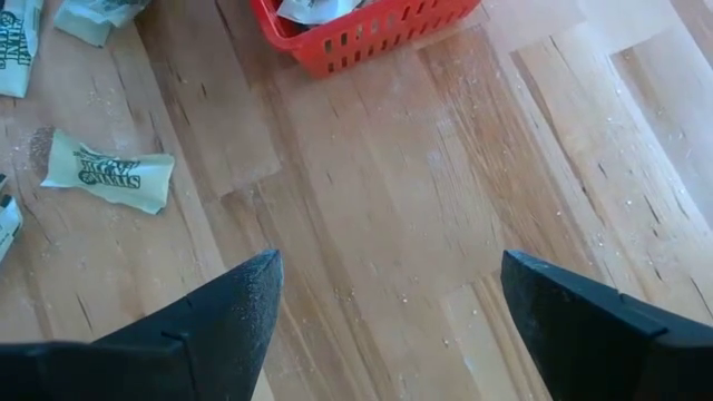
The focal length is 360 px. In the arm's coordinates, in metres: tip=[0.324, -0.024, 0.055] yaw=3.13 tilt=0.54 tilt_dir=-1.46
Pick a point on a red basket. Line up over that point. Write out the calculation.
Red basket: pixel (340, 43)
Where the gripper would land: (395, 265)
Gap right in the picture ≈ -0.021 m
Gap up in the picture ≈ 0.092 m
Picture right, in the arm's axes = (cos(yaw), sin(yaw)) = (cos(3.13), sin(3.13)) = (-1.000, 0.012)
Picture up, in the arm's axes = (-sin(yaw), cos(yaw)) = (-0.012, -1.000)
Move = gap right × picture right + gap up × picture up = -0.021 × (-1.000, 0.012) + 0.092 × (-0.012, -1.000) = (0.020, -0.092) m
Target = tip + move = (0.324, -0.024) + (0.020, -0.092) = (0.344, -0.116) m
Distance to move = √(0.020² + (-0.092)²) = 0.094 m
Lined up already (within 0.02 m)? 0.094 ≥ 0.02, so no
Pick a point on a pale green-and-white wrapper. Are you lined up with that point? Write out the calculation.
Pale green-and-white wrapper: pixel (127, 182)
Where the gripper would land: (395, 265)
Gap right in the picture ≈ -0.129 m
Gap up in the picture ≈ 0.040 m
Picture right, in the arm's axes = (cos(yaw), sin(yaw)) = (cos(3.13), sin(3.13)) = (-1.000, 0.012)
Picture up, in the arm's axes = (-sin(yaw), cos(yaw)) = (-0.012, -1.000)
Move = gap right × picture right + gap up × picture up = -0.129 × (-1.000, 0.012) + 0.040 × (-0.012, -1.000) = (0.129, -0.042) m
Target = tip + move = (0.324, -0.024) + (0.129, -0.042) = (0.453, -0.066) m
Distance to move = √(0.129² + (-0.042)²) = 0.136 m
Lined up (within 0.02 m)? 0.136 ≥ 0.02, so no
